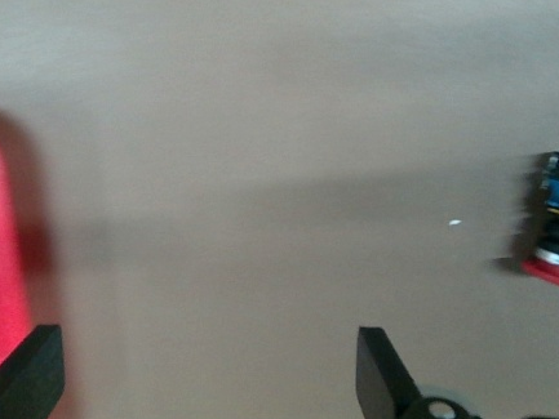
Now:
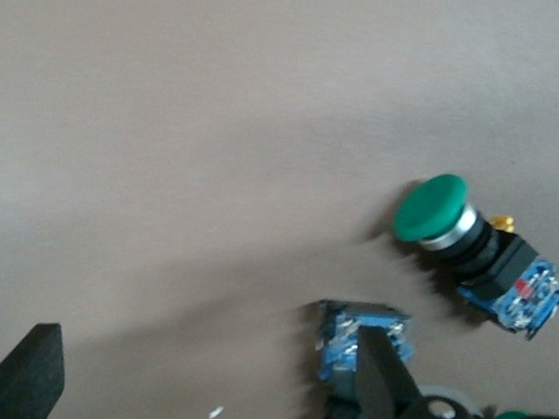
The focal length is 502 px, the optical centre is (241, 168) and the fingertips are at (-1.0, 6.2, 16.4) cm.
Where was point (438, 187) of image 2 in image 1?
out of view
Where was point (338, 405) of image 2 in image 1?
out of view
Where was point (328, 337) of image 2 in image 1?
out of view
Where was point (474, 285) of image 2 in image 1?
out of view
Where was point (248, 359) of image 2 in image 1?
[487, 187]
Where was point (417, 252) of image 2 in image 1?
out of view
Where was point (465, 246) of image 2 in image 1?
out of view
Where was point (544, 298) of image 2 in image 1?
out of view
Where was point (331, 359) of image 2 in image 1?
out of view
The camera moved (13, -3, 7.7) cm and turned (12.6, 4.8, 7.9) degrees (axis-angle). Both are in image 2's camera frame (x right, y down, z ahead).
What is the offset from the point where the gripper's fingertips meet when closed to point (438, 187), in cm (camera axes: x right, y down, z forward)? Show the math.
Match in image 1: out of view, so can't triangulate
Estimated depth ≈ 22.8 cm
Right of the camera = (x - centre x) * depth / focal length = (438 - 241) * 22.8 / 502 = 8.9 cm
Down from the camera = (y - centre y) * depth / focal length = (187 - 168) * 22.8 / 502 = 0.9 cm
From the fingertips = (right, down, depth) - fingertips = (8.9, 0.9, 22.8) - (-1.0, 6.2, 16.4) = (9.9, -5.3, 6.4) cm
Between the fingers? no
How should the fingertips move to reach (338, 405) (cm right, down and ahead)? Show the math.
Match in image 1: out of view, so can't triangulate
Estimated depth ≈ 22.0 cm
Right of the camera = (x - centre x) * depth / focal length = (338 - 241) * 22.0 / 502 = 4.3 cm
Down from the camera = (y - centre y) * depth / focal length = (405 - 168) * 22.0 / 502 = 10.4 cm
From the fingertips = (right, down, depth) - fingertips = (4.3, 10.4, 22.0) - (-1.0, 6.2, 16.4) = (5.3, 4.2, 5.6) cm
Between the fingers? no
